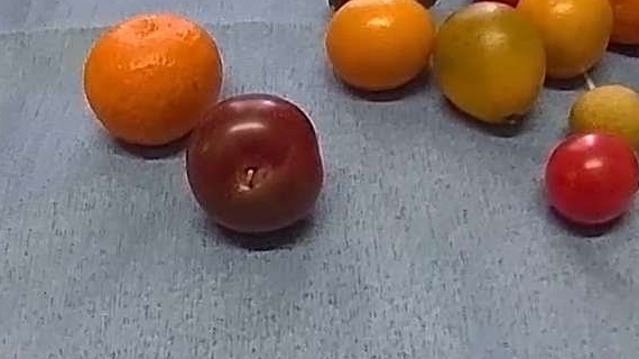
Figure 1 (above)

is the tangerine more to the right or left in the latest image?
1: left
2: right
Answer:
1: left
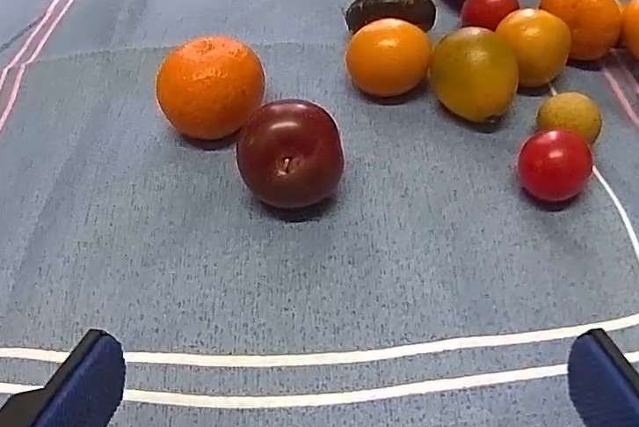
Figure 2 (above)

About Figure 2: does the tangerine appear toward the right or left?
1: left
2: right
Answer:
1: left
